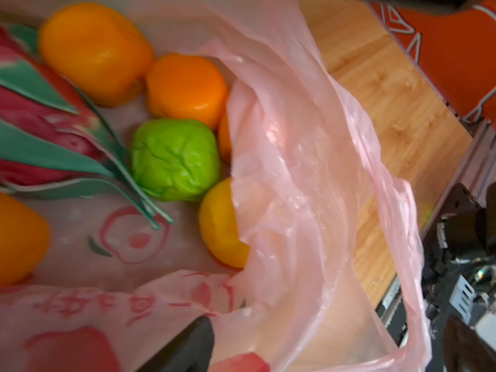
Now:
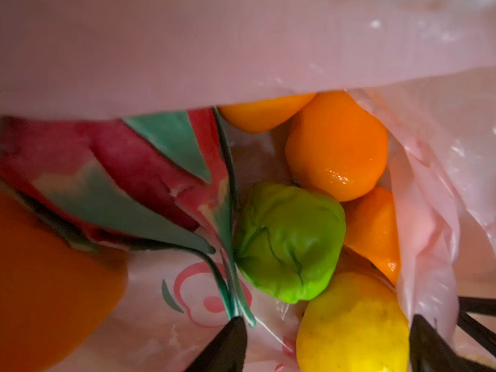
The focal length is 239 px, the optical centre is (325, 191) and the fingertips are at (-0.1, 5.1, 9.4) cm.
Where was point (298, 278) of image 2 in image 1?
[186, 169]
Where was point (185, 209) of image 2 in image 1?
[66, 130]
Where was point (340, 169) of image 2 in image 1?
[190, 101]
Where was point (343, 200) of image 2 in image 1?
[204, 121]
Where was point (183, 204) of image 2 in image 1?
[63, 128]
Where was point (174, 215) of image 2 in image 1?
[61, 141]
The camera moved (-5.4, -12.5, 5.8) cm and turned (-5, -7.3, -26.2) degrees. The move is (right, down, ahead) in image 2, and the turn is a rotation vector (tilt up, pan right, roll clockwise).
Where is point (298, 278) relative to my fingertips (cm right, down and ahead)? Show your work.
In image 1: (186, 169)
Lens distortion: small
With the camera's turn undone = (186, 169) rotated by (5, 7.3, 26.2) degrees = (248, 100)
Parallax in y = 100 - 278 = -178 px
Pixels from centre = 100 - 191 = -91 px
Depth = (focal length · move down - pixels from centre · move ahead) / parallax = (239 · (-12.5) - (-91) · 5.8) / (-178) = (-2987.5 - (-527.8)) / (-178) = -2459.7 / (-178) = 13.8 cm
Right of the camera ≈ -1.6 cm
Down from the camera ≈ 4.7 cm
From the fingertips = (right, down, depth) - fingertips = (-1.6, 4.7, 13.8) - (-0.1, 5.1, 9.4) = (-1.5, -0.4, 4.4) cm
Between the fingers? no
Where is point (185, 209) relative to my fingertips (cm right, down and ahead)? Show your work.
In image 1: (66, 130)
Lens distortion: small
With the camera's turn undone = (66, 130) rotated by (5, 7.3, 26.2) degrees = (166, 20)
Parallax in y = 20 - 209 = -189 px
Pixels from centre = 20 - 191 = -171 px
Depth = (focal length · move down - pixels from centre · move ahead) / parallax = (239 · (-12.5) - (-171) · 5.8) / (-189) = (-2987.5 - (-991.8)) / (-189) = -1995.7 / (-189) = 10.6 cm
Right of the camera = (x - centre x) · depth / focal length = (185 - 325) · 10.6 / 239 = -6.2 cm
Down from the camera = (y - centre y) · depth / focal length = (209 - 191) · 10.6 / 239 = 0.8 cm
From the fingertips = (right, down, depth) - fingertips = (-6.2, 0.8, 10.6) - (-0.1, 5.1, 9.4) = (-6.1, -4.3, 1.2) cm
Between the fingers? no
